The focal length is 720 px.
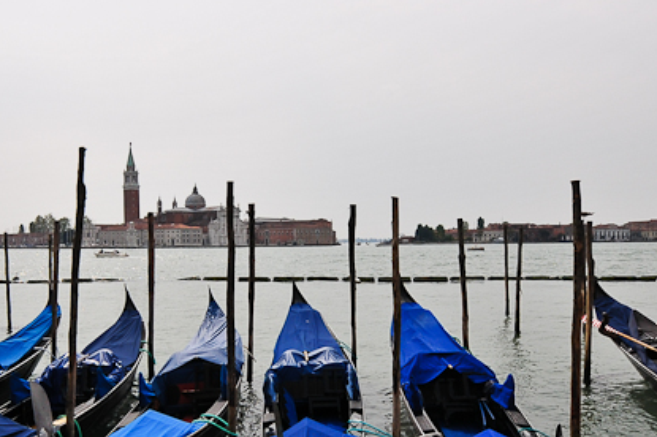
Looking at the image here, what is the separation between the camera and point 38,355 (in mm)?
10050

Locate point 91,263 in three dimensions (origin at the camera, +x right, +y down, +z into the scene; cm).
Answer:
(-2250, 439, 6471)

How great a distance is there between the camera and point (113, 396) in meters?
8.00

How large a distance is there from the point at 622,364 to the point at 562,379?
1.68 meters

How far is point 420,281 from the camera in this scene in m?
36.9

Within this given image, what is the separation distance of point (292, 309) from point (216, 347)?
2232mm

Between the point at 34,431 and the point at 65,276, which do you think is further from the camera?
the point at 65,276

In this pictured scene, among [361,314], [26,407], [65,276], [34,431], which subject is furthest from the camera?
[65,276]

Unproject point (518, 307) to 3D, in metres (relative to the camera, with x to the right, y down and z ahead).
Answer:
(4.41, 2.25, 18.59)

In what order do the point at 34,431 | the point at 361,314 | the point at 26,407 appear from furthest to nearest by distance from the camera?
1. the point at 361,314
2. the point at 26,407
3. the point at 34,431

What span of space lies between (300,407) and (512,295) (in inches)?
971

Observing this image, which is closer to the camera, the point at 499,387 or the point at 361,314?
the point at 499,387

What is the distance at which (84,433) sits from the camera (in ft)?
22.8

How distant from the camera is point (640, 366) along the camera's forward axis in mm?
10683

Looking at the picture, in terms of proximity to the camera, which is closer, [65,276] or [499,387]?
[499,387]

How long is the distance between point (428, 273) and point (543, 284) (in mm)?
21309

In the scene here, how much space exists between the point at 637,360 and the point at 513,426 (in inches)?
183

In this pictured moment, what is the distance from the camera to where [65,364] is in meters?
7.47

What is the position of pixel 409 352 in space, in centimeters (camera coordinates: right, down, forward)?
(89, 162, 883)

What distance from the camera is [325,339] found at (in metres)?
9.59

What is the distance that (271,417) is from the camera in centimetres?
685

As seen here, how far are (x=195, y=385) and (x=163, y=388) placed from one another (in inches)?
15.1

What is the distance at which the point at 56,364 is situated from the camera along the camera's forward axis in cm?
747
